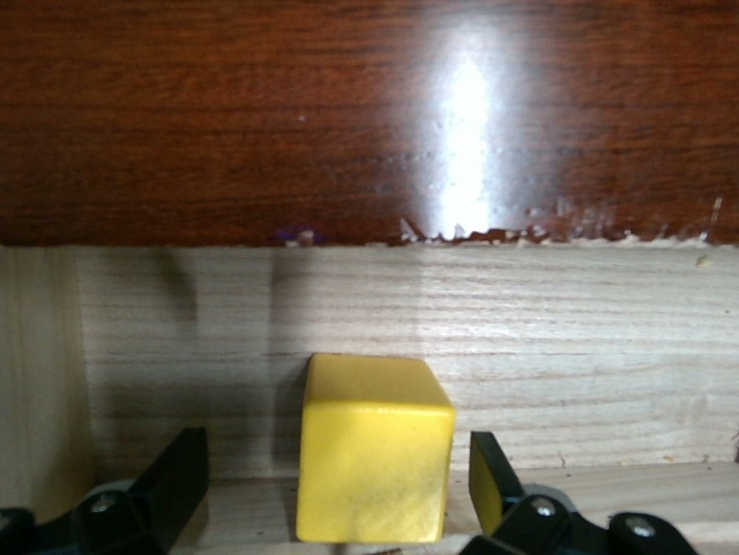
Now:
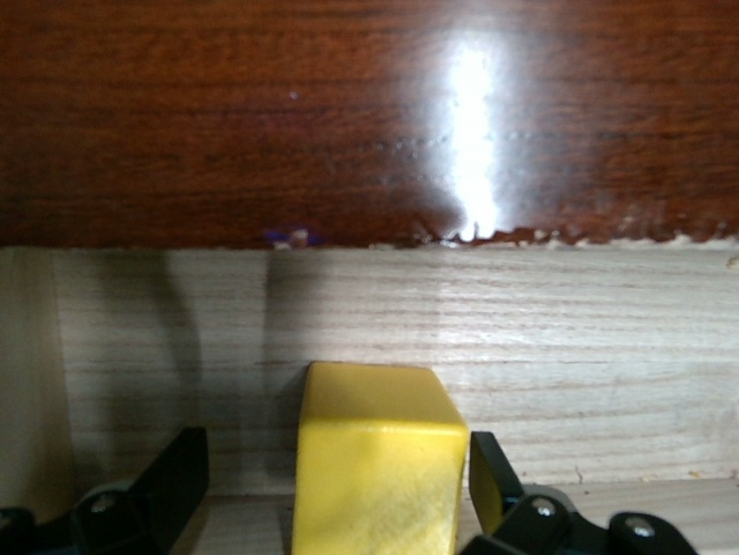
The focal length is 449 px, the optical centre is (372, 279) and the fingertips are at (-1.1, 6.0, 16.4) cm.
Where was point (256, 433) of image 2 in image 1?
[262, 419]
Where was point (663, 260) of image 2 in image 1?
[637, 259]
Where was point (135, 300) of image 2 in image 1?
[151, 296]
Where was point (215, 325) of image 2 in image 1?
[224, 319]
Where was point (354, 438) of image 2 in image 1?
[352, 418]
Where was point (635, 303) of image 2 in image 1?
[612, 299]
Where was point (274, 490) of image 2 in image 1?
[278, 473]
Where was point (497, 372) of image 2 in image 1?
[484, 363]
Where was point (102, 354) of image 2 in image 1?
[120, 346]
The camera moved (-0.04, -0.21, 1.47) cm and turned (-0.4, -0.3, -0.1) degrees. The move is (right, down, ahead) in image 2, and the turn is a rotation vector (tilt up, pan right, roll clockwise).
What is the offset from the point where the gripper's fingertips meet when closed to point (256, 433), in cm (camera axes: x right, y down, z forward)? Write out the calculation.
In image 1: (262, 419)
Lens distortion: small
Without the rotation = (262, 419) rotated by (0.4, 0.3, 0.1) degrees = (264, 415)
Shift in y = 415 - 433 = -18 px
Pixels from centre = 415 - 279 = 136 px
Depth = (focal length * move down - pixels from centre * move ahead) / shift = (449 * (-0.21) - 136 * 1.47) / (-18) = (-94.29 - 199.92) / (-18) = -294.21 / (-18) = 16.3 cm
Right of the camera = (x - centre x) * depth / focal length = (256 - 372) * 16.3 / 449 = -4.2 cm
Down from the camera = (y - centre y) * depth / focal length = (433 - 279) * 16.3 / 449 = 5.6 cm
From the fingertips = (right, down, depth) - fingertips = (-4.2, 5.6, 16.3) - (-1.1, 6.0, 16.4) = (-3.1, -0.4, -0.1) cm
Between the fingers? maybe
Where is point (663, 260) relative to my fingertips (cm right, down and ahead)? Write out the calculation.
In image 1: (637, 259)
Lens distortion: small
Without the rotation = (637, 259) rotated by (0.4, 0.3, 0.1) degrees = (640, 256)
Shift in x = 640 - 663 = -23 px
Pixels from centre = 640 - 372 = 268 px
Depth = (focal length * move right - pixels from centre * move ahead) / shift = (449 * (-0.04) - 268 * 1.47) / (-23) = (-17.96 - 393.96) / (-23) = -411.92 / (-23) = 17.9 cm
Right of the camera ~ 11.8 cm
Down from the camera ~ -0.7 cm
From the fingertips = (right, down, depth) - fingertips = (11.8, -0.7, 17.9) - (-1.1, 6.0, 16.4) = (12.9, -6.7, 1.5) cm
Between the fingers? no
